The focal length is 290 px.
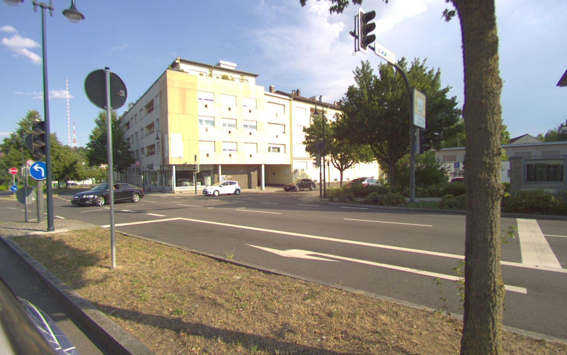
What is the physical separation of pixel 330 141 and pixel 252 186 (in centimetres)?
1726

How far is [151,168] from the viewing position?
127 ft

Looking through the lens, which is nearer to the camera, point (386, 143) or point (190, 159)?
point (386, 143)

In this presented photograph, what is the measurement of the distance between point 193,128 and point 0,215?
20.5m

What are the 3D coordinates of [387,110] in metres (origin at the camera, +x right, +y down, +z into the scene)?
(6.08, -3.60, 16.58)

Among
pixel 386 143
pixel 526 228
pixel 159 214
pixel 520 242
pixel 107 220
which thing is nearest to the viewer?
pixel 520 242

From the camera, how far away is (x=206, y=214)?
13267 millimetres

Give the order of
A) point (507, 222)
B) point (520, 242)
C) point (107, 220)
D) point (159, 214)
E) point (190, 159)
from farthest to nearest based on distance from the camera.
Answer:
point (190, 159) > point (159, 214) > point (107, 220) > point (507, 222) > point (520, 242)

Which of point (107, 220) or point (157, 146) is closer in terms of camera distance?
point (107, 220)

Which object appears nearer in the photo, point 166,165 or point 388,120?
point 388,120

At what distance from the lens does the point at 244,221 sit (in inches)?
417

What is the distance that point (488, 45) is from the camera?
1.73 m

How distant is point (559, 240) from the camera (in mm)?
6563

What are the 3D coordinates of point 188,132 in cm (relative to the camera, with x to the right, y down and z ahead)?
(-1011, -469, 3278)

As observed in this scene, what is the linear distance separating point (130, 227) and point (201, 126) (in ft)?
84.1

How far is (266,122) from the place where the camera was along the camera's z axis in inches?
1559

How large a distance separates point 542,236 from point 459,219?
2905 mm

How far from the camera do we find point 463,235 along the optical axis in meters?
7.42

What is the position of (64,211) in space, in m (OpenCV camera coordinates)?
(-11.64, 1.83, 15.98)

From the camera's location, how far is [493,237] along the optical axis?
23.5 feet

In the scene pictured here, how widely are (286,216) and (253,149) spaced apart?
26.8 meters

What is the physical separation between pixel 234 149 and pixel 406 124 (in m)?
22.7

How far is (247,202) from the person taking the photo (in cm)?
1970
